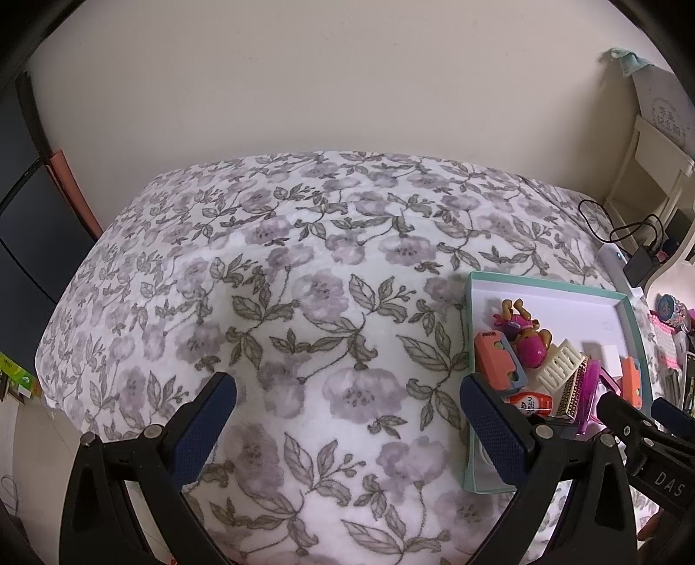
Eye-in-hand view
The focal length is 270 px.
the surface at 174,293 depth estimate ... 34 cm
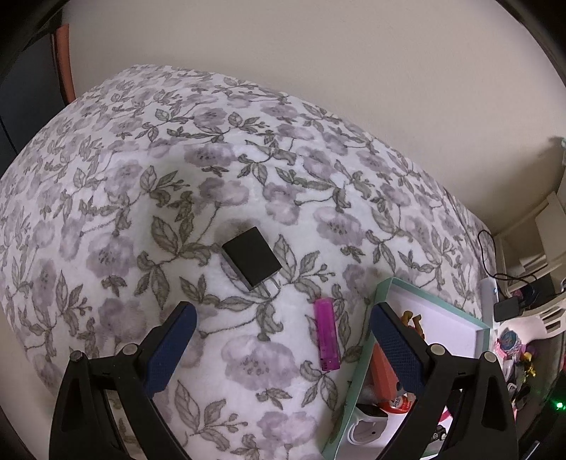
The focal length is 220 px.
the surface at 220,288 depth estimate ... 22 cm
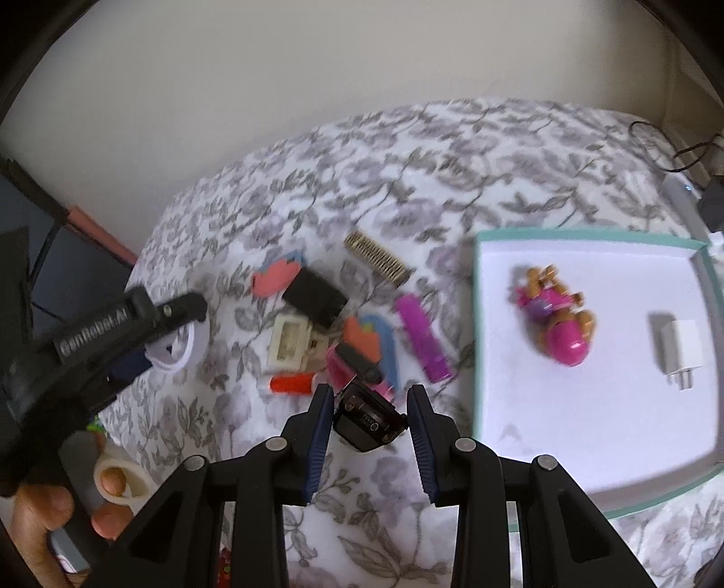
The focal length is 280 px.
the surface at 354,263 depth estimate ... 29 cm
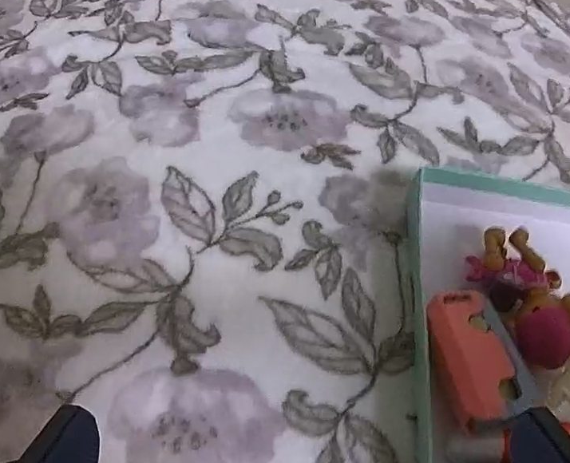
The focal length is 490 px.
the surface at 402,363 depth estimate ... 24 cm
